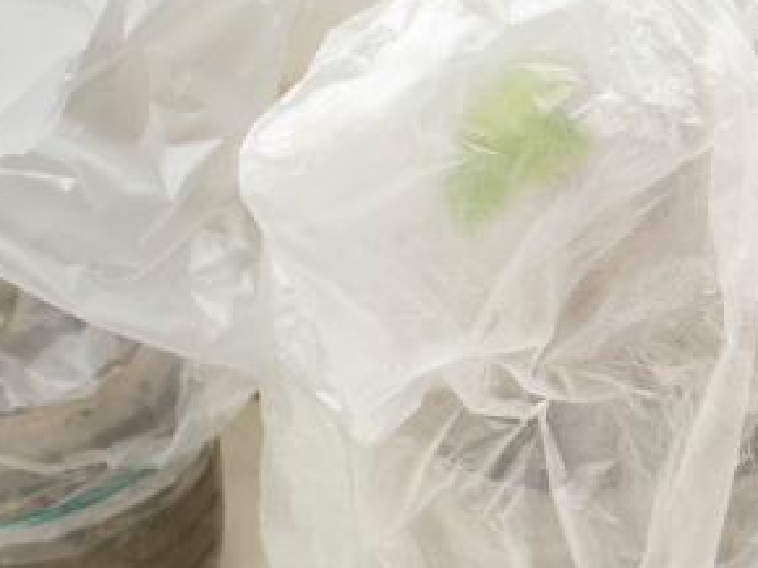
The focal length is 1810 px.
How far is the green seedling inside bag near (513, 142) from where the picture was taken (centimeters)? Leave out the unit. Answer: 81.3
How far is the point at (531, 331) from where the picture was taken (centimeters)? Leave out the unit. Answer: 84.2
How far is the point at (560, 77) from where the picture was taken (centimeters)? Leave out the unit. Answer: 81.5
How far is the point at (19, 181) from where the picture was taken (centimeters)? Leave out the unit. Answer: 100.6
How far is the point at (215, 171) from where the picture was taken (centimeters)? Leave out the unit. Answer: 108.7
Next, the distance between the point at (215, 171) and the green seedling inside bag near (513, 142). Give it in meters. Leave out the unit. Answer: 0.315
